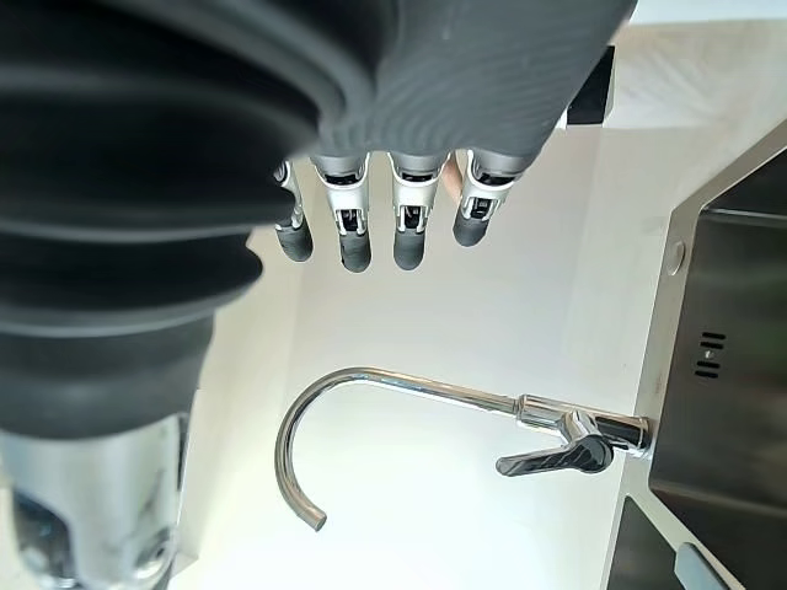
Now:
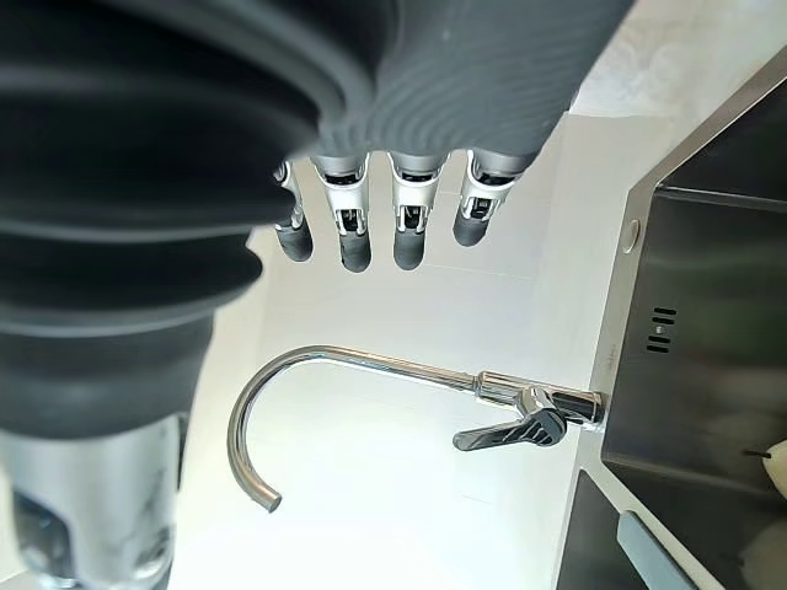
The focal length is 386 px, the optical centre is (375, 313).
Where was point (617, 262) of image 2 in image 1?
[662, 284]
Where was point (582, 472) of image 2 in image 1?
[628, 499]
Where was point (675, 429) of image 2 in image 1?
[727, 457]
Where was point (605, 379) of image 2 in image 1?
[652, 404]
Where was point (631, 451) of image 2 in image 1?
[680, 479]
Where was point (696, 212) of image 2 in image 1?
[744, 235]
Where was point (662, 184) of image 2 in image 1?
[708, 207]
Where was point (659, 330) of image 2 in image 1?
[708, 354]
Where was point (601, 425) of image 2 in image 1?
[649, 452]
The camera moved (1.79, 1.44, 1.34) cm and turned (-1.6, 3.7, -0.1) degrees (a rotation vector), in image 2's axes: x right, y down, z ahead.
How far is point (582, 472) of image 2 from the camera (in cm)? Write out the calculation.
Match in image 1: (628, 499)
Lens distortion: small
With the camera's turn undone = (628, 499) rotated by (1.6, -3.7, 0.1) degrees = (591, 479)
Disparity in x = 591 - 582 = 9 px, too small to triangulate
Estimated depth ~ 46.8 cm
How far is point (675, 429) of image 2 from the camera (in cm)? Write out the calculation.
Match in image 1: (727, 457)
Lens distortion: small
With the camera's turn undone = (727, 457) rotated by (1.6, -3.7, 0.1) degrees = (681, 438)
Disparity in y = 438 - 429 = 9 px, too small to triangulate
Estimated depth ~ 40.0 cm
